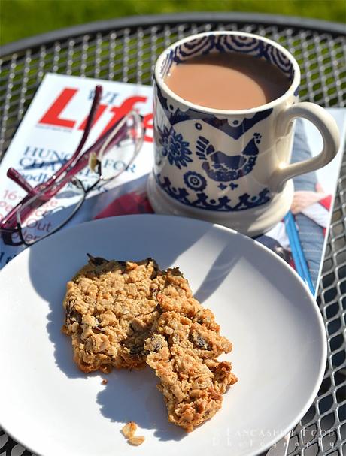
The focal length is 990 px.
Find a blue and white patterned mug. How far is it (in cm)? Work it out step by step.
Pixel: (231, 143)
Edge pixels: (223, 224), (240, 31)
Size in pixels = √((240 − 223)² + (224 − 31)²) = 194 px
Actual size ≈ 11.7 cm
Distance = focal length × actual size ÷ size in pixels = 990 × 11.7 ÷ 194 = 59.7 cm
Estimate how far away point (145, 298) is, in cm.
56.0
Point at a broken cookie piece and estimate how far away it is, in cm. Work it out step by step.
Pixel: (188, 355)
Edge pixels: (174, 274), (198, 424)
Size in pixels = √((198 − 174)² + (424 − 274)²) = 152 px
Actual size ≈ 8.1 cm
Distance = focal length × actual size ÷ size in pixels = 990 × 8.1 ÷ 152 = 52.8 cm
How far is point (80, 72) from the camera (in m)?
0.775
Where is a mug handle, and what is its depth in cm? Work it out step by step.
Pixel: (324, 131)
Edge pixels: (280, 191), (321, 107)
Size in pixels = √((321 − 280)² + (191 − 107)²) = 93 px
Actual size ≈ 5.4 cm
Distance = focal length × actual size ÷ size in pixels = 990 × 5.4 ÷ 93 = 57.5 cm
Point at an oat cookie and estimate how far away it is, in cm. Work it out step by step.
Pixel: (150, 333)
Edge pixels: (76, 274), (222, 393)
Size in pixels = √((222 − 76)² + (393 − 274)²) = 188 px
Actual size ≈ 10.3 cm
Distance = focal length × actual size ÷ size in pixels = 990 × 10.3 ÷ 188 = 54.2 cm
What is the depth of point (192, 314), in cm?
54.4
